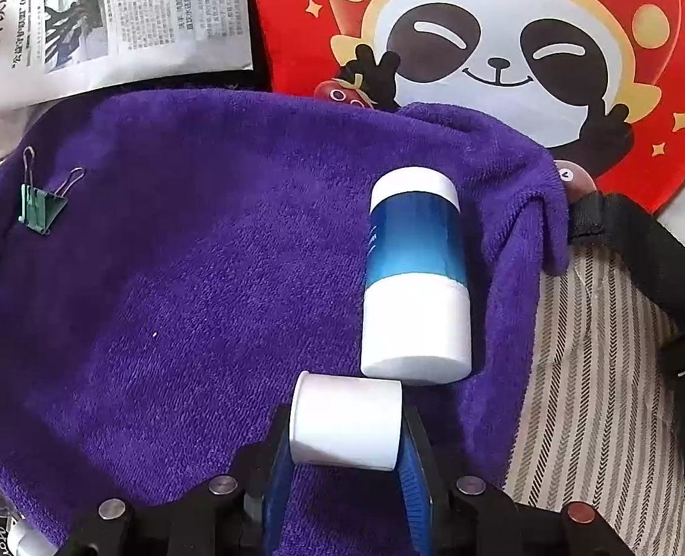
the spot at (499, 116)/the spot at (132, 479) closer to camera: the spot at (132, 479)
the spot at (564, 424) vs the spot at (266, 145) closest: the spot at (564, 424)
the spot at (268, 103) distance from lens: 16.6cm
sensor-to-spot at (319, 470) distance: 11.1cm
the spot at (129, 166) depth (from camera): 19.1cm
